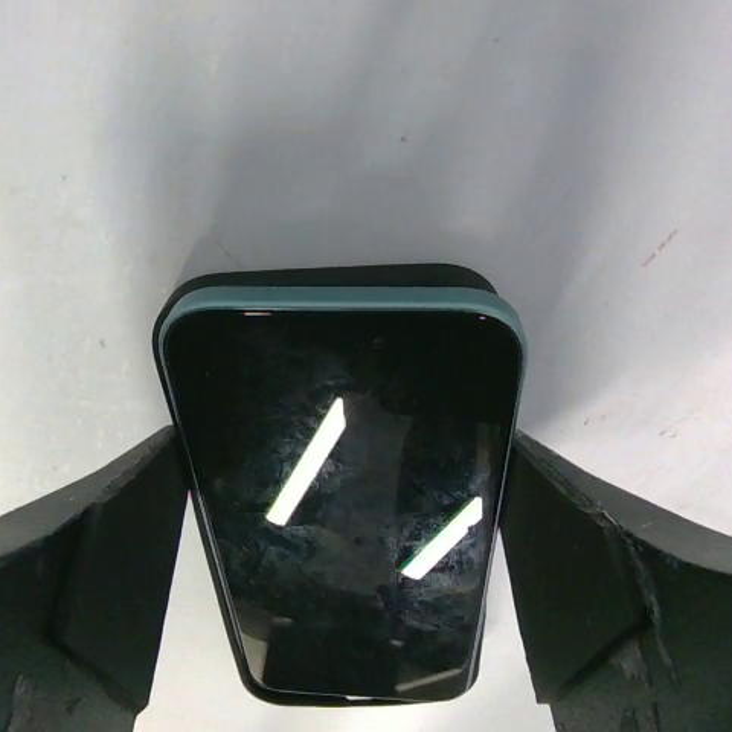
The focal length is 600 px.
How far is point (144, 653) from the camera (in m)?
0.113
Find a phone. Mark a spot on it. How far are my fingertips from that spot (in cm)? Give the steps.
Where the fingertips would meet: pixel (342, 437), depth ≈ 14.9 cm
Phone: pixel (345, 412), depth ≈ 12.5 cm
Forward = object depth − fingertip depth = 12.5 − 14.9 = -2.4 cm
Right of the fingertips ≈ 0.1 cm
Down from the fingertips ≈ -0.8 cm
Distance = √(forward² + right² + down²) = √((-2.4)² + 0.1² + (-0.8)²) = 2.5 cm
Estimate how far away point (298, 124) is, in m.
0.111
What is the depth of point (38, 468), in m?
0.157
